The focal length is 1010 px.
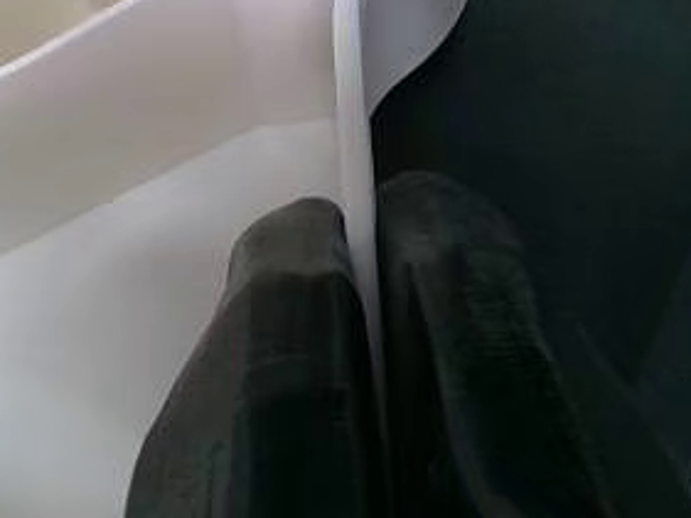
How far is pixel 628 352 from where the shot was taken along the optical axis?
0.435ft

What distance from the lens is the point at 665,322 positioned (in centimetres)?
13.4

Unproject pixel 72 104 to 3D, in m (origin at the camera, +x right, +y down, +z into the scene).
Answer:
(-0.034, -0.019, 0.121)

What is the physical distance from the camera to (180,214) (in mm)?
137

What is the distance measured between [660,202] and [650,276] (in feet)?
0.037

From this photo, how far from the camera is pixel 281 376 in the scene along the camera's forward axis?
2.61 inches

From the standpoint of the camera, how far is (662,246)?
0.138 m

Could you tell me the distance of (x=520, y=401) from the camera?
2.55 inches

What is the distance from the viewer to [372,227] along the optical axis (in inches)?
3.33

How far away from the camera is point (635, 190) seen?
5.58 inches

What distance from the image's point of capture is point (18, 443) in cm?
12.9

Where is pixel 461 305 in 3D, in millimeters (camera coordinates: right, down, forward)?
(8, 3, 71)

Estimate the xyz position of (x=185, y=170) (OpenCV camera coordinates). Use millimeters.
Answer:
(-22, -12, 139)
